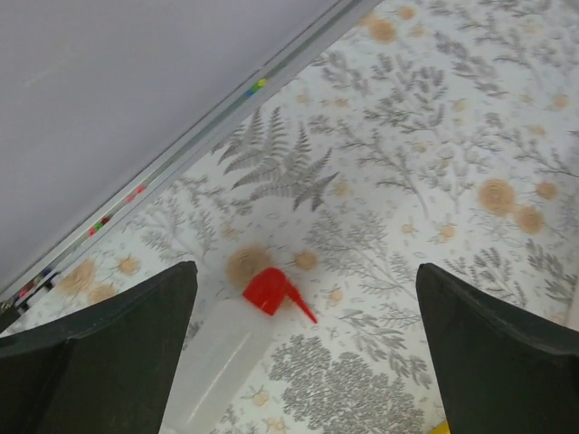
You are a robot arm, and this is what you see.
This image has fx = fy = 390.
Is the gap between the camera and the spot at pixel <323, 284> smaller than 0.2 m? no
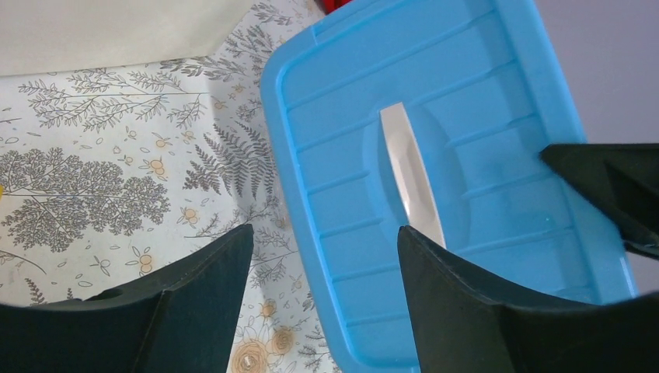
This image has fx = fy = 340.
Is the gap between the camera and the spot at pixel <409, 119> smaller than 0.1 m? no
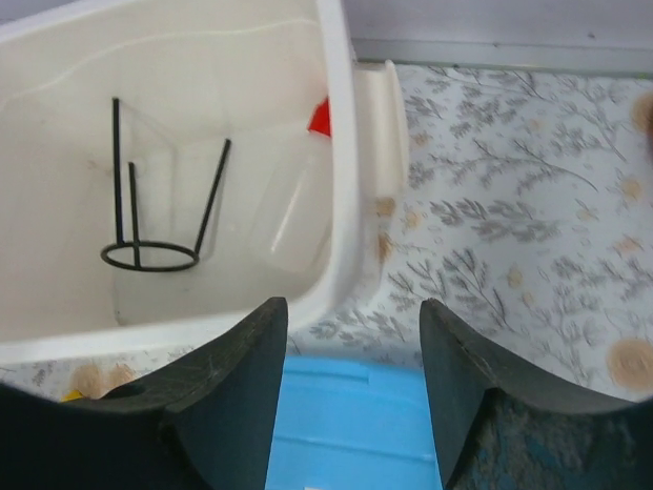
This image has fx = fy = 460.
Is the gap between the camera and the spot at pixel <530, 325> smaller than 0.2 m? no
